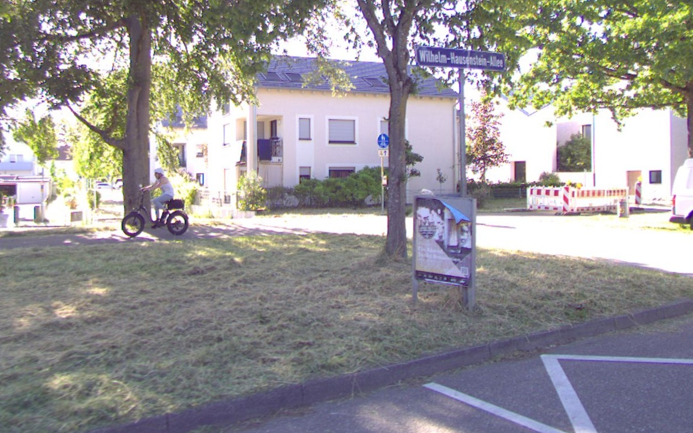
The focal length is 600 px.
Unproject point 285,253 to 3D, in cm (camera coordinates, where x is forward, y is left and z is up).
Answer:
(1005, 105, -61)

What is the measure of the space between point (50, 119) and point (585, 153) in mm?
46003

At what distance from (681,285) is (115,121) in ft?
61.2

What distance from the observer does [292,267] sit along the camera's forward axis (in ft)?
27.1

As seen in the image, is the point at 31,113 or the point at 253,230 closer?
the point at 253,230

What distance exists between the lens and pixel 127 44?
61.0 ft

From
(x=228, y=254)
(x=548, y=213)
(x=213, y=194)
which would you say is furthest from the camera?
(x=213, y=194)

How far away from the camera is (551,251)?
12.1 m

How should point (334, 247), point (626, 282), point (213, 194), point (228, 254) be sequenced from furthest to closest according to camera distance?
point (213, 194)
point (334, 247)
point (228, 254)
point (626, 282)

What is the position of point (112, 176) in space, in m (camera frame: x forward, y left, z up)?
(23.53, 9.66, 1.57)

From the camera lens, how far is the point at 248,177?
31914 millimetres

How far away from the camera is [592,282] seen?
26.5ft

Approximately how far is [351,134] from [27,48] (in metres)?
22.4

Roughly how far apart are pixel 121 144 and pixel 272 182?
703 inches

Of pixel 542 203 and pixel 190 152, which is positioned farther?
pixel 190 152

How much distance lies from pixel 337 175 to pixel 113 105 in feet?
54.6

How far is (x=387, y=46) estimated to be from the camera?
8.84 metres

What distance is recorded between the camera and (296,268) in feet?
27.1

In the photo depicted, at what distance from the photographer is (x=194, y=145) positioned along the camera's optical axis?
58.6m

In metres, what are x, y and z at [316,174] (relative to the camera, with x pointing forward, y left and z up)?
(33.66, 1.77, 2.27)

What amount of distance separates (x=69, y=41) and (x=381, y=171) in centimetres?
1903

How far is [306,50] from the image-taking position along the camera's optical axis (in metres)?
16.6

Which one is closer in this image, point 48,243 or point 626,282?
point 626,282
